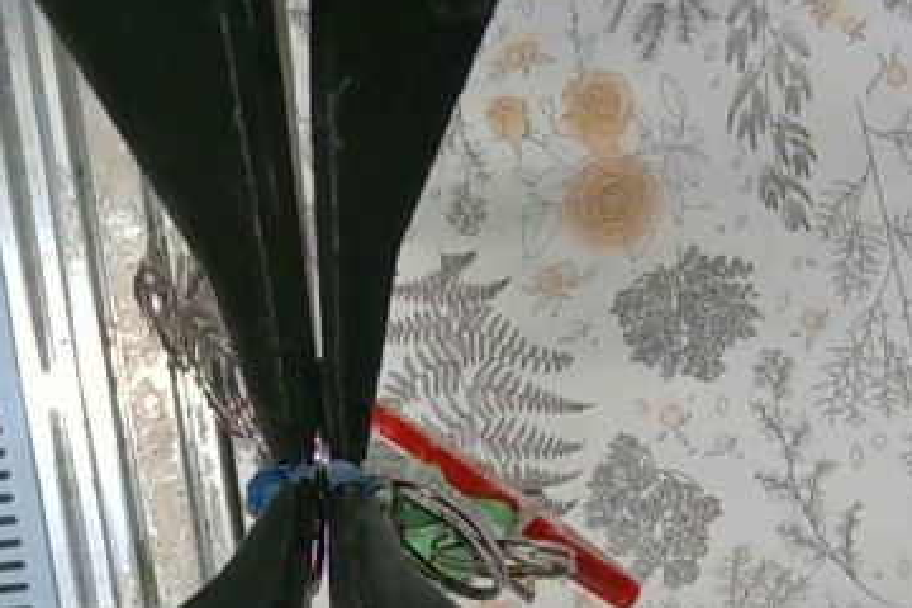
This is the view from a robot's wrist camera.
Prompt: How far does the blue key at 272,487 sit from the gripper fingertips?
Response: 0.013 m

